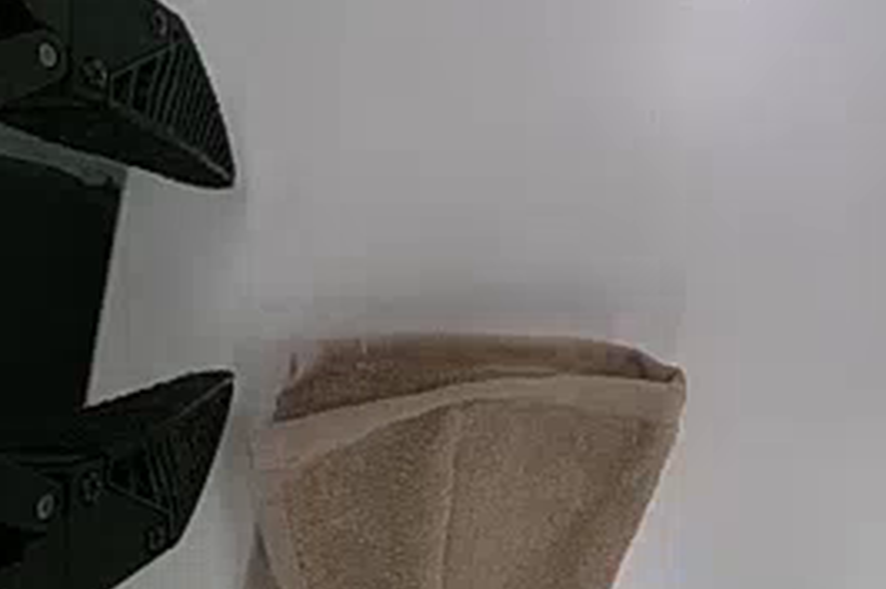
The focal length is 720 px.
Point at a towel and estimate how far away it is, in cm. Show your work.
Position in the image: (457, 457)
Edge pixels: (261, 509), (644, 509)
Size in pixels = 644 − 261 = 383 px
Real size ≈ 14.1 cm
Distance = focal length × real size / size in pixels = 720 × 14.1 / 383 = 26.5 cm
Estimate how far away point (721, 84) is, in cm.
27.7
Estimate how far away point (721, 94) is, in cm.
27.8
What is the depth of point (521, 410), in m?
0.253
